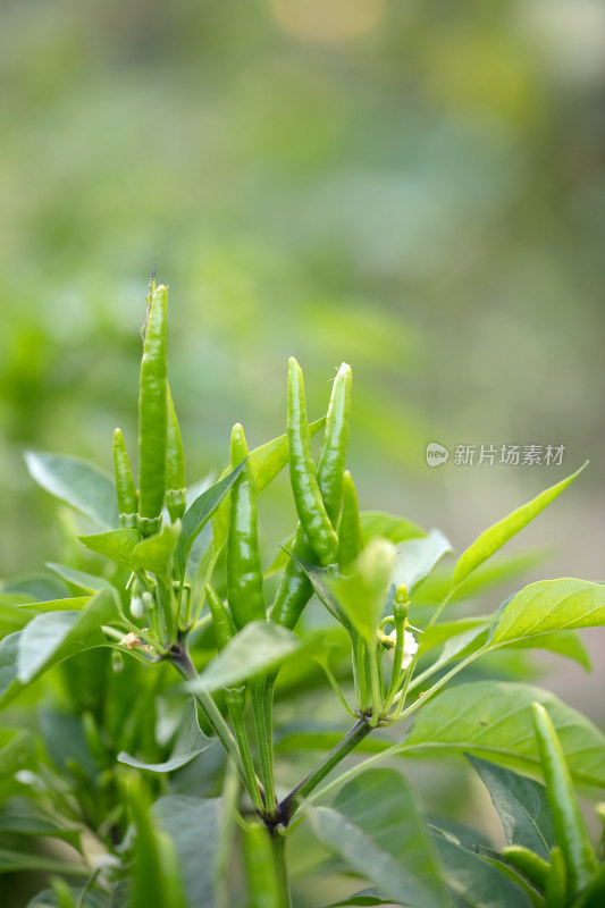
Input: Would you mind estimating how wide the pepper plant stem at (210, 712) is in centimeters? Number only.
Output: 0.4
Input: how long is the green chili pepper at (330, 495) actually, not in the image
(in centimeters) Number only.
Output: 7.0
